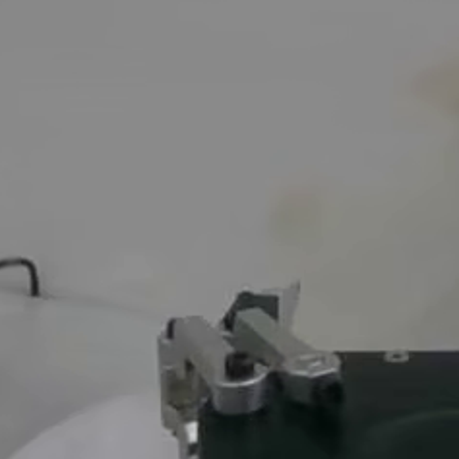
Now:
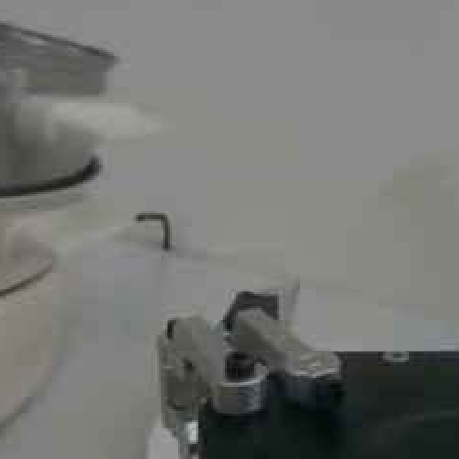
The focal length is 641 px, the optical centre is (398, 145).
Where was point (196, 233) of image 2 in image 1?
[67, 276]
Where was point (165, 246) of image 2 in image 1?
[33, 293]
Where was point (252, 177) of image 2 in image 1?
[126, 214]
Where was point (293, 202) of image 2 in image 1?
[171, 238]
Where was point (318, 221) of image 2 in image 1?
[199, 257]
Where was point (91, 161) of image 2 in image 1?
out of view
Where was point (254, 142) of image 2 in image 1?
[127, 178]
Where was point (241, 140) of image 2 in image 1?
[112, 176]
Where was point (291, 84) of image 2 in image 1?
[164, 116]
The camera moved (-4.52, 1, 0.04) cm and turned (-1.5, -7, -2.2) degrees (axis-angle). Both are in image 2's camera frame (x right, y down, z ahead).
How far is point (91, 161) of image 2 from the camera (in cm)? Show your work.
In image 1: out of view, so can't triangulate
Depth ≈ 39.4 cm
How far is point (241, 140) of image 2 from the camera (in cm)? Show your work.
In image 1: (112, 176)
Lens distortion: small
Without the rotation = (112, 176) rotated by (1.5, 7, 2.2) degrees = (201, 149)
Disparity in x = 201 - 241 = -40 px
Pixels from centre = 201 - 398 = -197 px
Depth = (focal length × move right - pixels from centre × move ahead) / disparity = (641 × (-4.52) - (-197) × 0.04) / (-40) = (-2897.32 - (-7.88)) / (-40) = -2889.44 / (-40) = 72.2 cm
